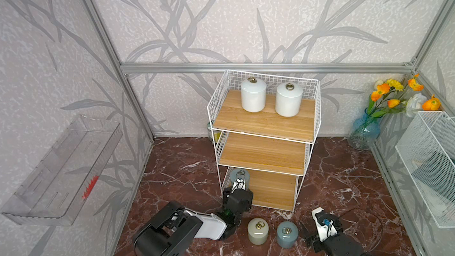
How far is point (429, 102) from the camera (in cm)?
82.9
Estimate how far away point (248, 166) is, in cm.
80.2
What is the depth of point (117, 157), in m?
0.98
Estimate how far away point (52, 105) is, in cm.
67.2
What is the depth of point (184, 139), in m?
1.24
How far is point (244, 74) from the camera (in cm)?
75.7
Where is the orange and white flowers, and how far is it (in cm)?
(389, 96), 103.8 cm
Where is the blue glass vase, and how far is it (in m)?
(365, 132), 1.110 m
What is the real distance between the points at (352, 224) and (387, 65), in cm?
66.4
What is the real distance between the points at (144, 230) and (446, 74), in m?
1.07
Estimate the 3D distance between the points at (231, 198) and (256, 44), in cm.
60.0
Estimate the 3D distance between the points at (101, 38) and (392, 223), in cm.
130.3
